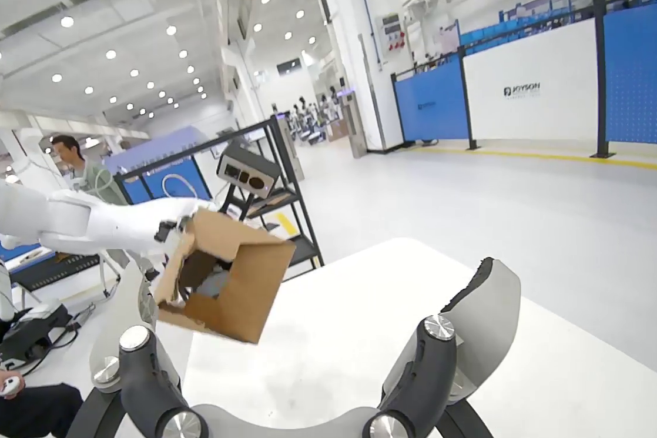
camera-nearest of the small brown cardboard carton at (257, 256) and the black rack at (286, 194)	small brown cardboard carton
